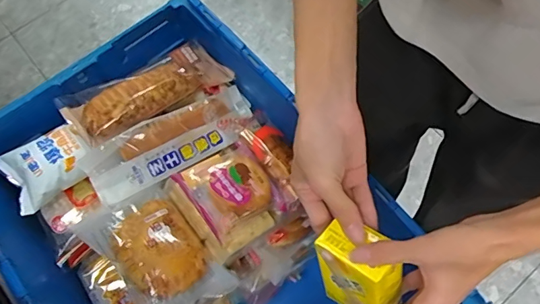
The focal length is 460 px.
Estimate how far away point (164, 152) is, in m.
0.627
